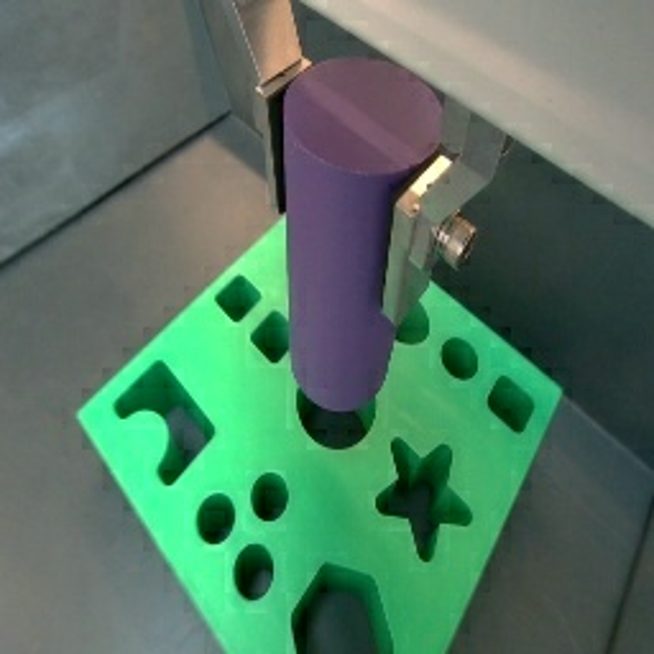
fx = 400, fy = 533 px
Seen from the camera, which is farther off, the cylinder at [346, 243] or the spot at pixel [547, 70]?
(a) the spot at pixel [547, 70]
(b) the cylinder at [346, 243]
b
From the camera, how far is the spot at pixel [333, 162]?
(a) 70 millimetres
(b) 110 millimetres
b
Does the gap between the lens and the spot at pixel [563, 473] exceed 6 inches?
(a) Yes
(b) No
a
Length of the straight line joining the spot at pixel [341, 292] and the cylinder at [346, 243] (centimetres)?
1.6 centimetres
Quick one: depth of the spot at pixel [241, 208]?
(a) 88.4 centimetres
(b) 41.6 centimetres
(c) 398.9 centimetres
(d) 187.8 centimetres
b
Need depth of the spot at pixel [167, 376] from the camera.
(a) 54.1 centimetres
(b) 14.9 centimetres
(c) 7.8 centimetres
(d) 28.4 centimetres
d
